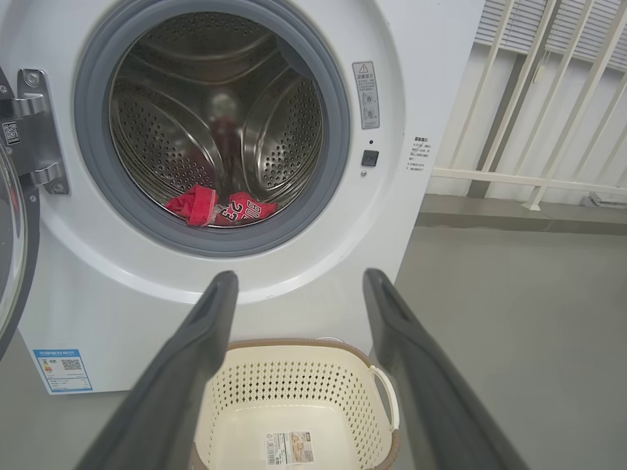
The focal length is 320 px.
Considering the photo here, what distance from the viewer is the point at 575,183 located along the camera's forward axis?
1764mm

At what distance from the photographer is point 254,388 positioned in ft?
1.91

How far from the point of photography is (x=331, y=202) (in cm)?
48.9

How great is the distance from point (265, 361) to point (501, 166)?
1.72m

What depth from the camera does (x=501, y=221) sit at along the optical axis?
1.65 m

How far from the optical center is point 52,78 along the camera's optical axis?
0.34m

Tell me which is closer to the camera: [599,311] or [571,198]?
[599,311]

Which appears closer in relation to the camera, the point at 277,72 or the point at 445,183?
the point at 277,72

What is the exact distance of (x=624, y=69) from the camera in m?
1.51

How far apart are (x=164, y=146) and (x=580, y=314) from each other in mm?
1359

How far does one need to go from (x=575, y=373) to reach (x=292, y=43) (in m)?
1.00

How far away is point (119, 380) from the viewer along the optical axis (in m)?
0.53

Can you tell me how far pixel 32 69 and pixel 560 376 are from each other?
1162 millimetres

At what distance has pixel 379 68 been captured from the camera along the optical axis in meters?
0.41

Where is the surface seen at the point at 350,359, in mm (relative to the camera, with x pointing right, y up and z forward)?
(68, -229, 572)

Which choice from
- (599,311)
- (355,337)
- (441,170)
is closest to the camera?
(355,337)

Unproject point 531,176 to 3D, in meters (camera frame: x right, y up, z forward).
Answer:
(1.174, 0.312, 1.747)

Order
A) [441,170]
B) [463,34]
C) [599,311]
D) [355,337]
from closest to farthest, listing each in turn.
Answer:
[463,34], [355,337], [599,311], [441,170]

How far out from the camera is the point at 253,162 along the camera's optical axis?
77.6 centimetres

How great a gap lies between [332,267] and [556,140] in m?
1.76

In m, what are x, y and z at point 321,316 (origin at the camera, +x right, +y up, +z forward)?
(0.015, -0.150, 0.568)

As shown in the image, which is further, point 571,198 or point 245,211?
point 571,198

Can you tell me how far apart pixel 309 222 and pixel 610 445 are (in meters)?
0.78
